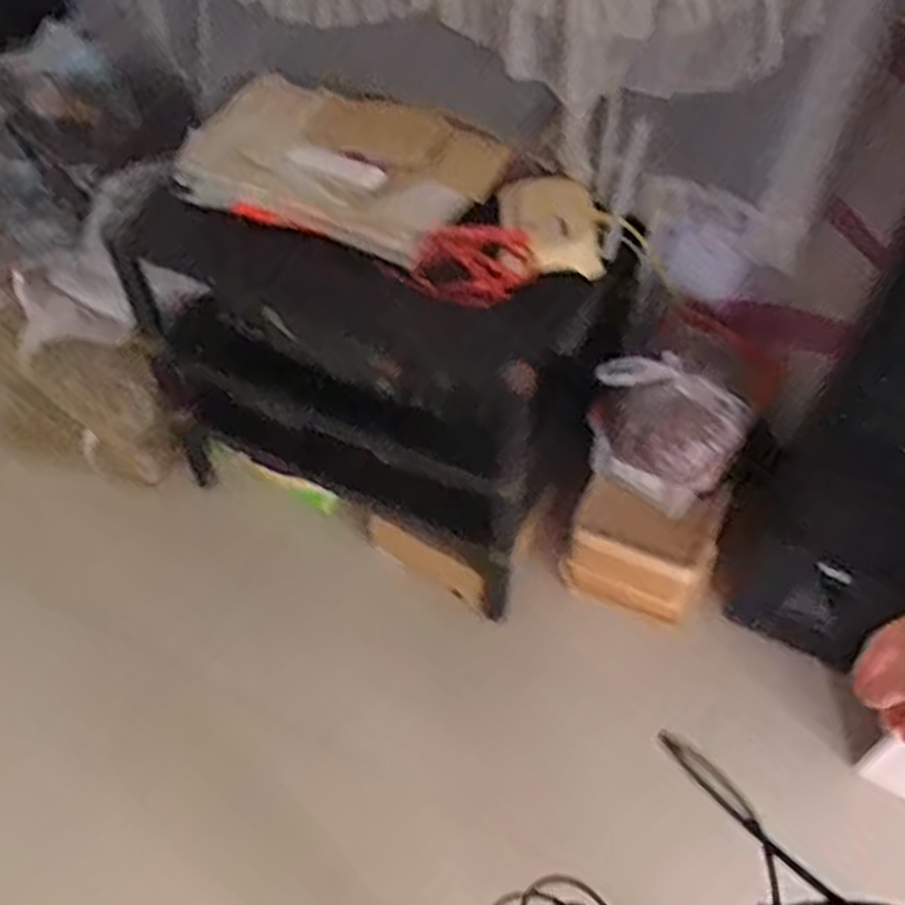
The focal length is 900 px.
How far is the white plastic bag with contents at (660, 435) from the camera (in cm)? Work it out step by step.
Opposite edges: (594, 372), (736, 457)
True size ~ 24.2 cm
Size in pixels = sqrt((736 - 594)**2 + (457 - 372)**2) = 165 px
Distance = focal length * true size / size in pixels = 900 * 24.2 / 165 = 132.0 cm
